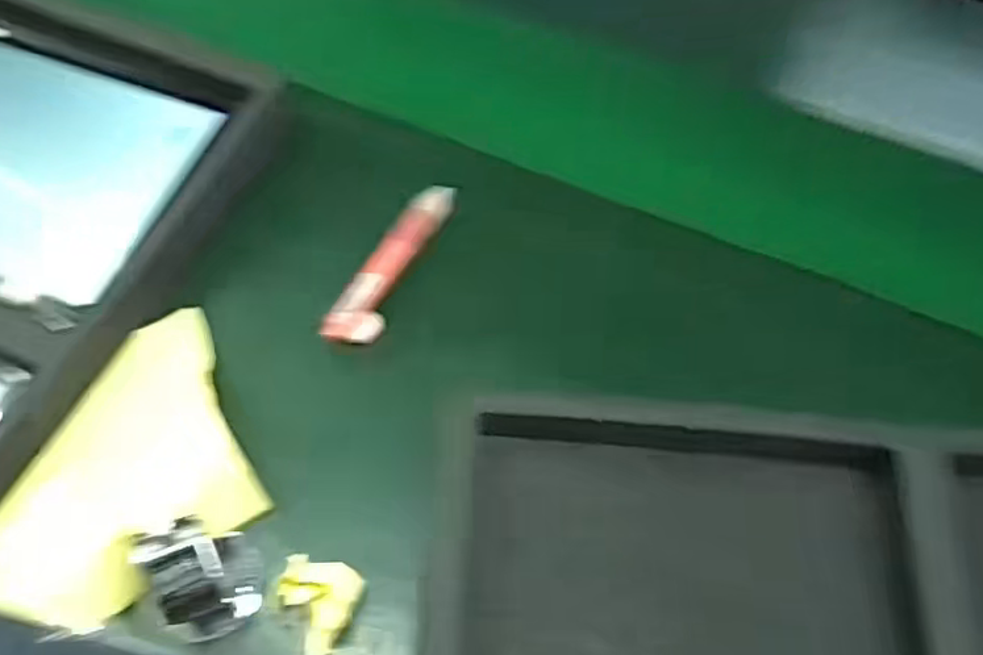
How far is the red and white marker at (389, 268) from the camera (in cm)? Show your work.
Edges: (452, 187), (340, 344)
True span across the view ≈ 10.5 cm
Span in the image = √((452 − 340)² + (344 − 187)²) = 193 px
Focal length ≈ 790 px
Depth = focal length × true span / span in the image = 790 × 10.5 / 193 = 43.0 cm
